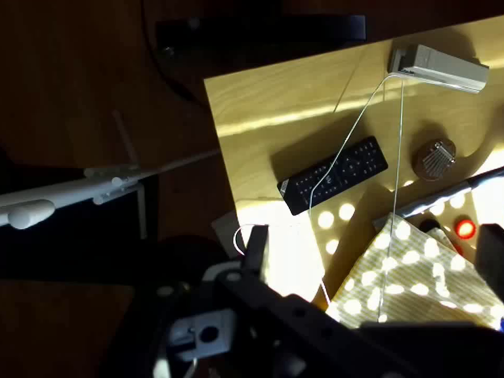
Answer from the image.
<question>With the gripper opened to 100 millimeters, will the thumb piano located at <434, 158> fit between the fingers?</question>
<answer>Yep</answer>
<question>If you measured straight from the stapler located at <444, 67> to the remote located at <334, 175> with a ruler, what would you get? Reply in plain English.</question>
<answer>Best guess: 211 millimeters.</answer>
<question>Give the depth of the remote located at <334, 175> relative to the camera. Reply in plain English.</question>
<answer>It's about 556 millimeters away.</answer>
